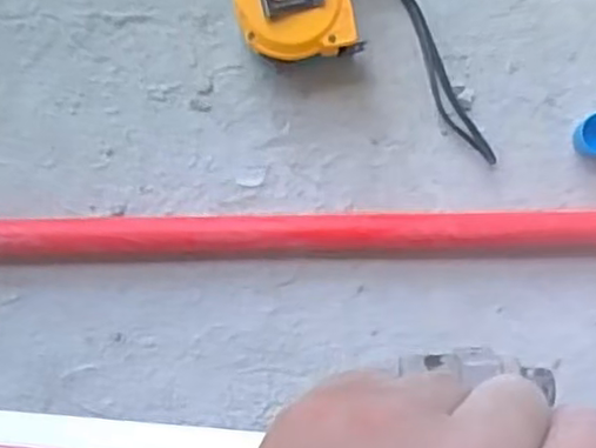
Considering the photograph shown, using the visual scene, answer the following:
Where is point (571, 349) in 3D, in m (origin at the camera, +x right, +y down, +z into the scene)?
(0.160, 0.074, 0.450)

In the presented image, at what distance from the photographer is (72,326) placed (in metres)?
0.460

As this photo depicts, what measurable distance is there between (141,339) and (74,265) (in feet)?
0.190

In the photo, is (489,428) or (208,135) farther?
(208,135)

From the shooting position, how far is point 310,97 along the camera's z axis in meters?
0.463

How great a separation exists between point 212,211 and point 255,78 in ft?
0.271

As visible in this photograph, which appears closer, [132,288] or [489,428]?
[489,428]

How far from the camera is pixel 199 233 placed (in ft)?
1.451

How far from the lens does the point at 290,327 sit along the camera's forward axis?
0.454m

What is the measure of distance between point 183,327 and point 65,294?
0.238 ft

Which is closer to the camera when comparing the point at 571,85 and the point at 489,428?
the point at 489,428

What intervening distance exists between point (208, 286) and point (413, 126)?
0.152m

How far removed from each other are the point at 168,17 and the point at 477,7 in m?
0.182

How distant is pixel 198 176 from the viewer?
0.461 m

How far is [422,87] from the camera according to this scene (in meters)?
0.459

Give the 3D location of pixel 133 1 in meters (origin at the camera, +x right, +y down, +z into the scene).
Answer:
(-0.097, -0.130, 0.466)

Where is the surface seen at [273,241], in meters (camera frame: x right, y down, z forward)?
(-0.014, 0.010, 0.437)

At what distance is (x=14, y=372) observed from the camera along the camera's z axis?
0.459 m

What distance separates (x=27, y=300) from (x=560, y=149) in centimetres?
32.5

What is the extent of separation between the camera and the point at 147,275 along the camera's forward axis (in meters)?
0.456

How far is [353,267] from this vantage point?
1.500ft
